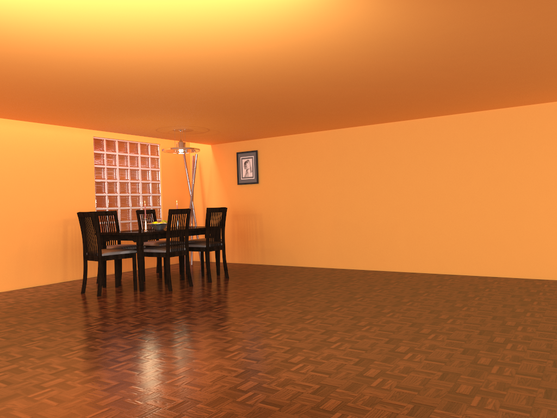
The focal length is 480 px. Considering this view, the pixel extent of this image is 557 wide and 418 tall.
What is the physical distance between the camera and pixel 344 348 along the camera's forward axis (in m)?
2.68

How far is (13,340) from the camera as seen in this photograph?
10.1 ft

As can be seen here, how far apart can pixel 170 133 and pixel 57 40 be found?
10.9ft

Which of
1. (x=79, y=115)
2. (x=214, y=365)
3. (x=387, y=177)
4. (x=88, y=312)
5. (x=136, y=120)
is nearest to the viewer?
(x=214, y=365)

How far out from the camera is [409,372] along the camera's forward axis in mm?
2276

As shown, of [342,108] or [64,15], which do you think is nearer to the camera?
[64,15]

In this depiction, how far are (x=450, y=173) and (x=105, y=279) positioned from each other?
383 centimetres

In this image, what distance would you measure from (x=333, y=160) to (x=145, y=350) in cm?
377

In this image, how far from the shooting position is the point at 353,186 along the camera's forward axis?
582 centimetres

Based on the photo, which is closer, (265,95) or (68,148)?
(265,95)

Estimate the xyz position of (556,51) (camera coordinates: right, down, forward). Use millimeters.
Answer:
(1735, -984, 3015)

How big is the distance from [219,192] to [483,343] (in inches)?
190

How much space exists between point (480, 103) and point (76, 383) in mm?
4123

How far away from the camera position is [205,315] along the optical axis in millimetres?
3592

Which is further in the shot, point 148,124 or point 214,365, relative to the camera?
point 148,124

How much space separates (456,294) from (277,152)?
3.15 metres

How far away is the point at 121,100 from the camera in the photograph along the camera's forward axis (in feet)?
13.2

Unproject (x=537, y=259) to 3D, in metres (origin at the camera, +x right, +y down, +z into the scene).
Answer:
(2.54, 0.50, 4.74)

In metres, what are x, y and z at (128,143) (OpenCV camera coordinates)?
(-1.98, -0.86, 6.35)

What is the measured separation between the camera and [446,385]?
2.10m

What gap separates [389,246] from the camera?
558 centimetres

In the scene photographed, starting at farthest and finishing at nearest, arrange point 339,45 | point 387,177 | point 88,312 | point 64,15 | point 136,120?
point 387,177 → point 136,120 → point 88,312 → point 339,45 → point 64,15

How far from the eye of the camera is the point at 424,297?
4003 mm
